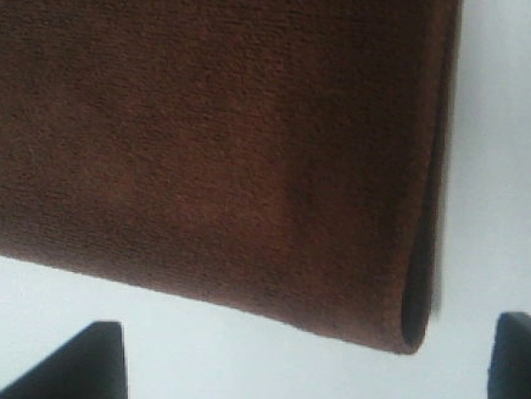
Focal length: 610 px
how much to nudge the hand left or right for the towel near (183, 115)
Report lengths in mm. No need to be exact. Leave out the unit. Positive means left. +33
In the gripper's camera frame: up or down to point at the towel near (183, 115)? up
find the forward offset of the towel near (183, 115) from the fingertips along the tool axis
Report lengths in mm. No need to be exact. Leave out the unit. 70
